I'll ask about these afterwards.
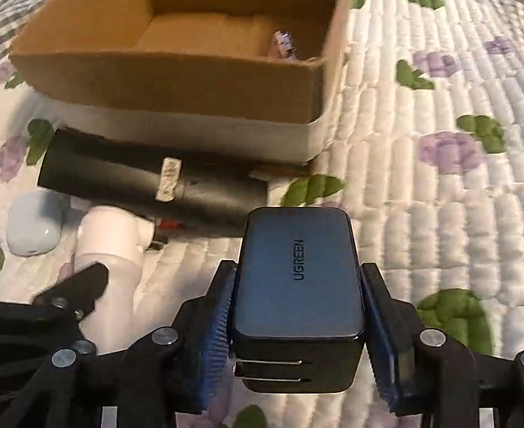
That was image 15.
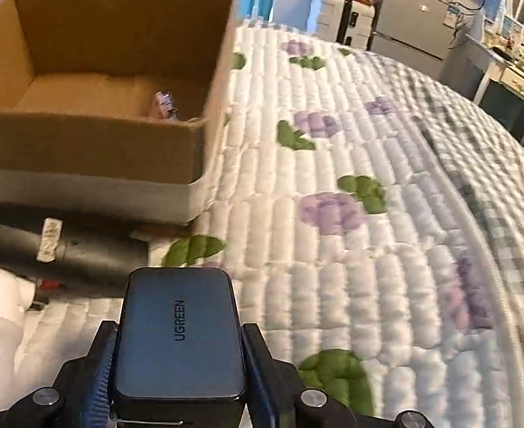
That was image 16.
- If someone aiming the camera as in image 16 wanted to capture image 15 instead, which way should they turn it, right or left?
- Left.
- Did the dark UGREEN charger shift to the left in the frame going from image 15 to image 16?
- Yes.
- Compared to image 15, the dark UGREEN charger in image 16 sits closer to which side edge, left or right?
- Left.
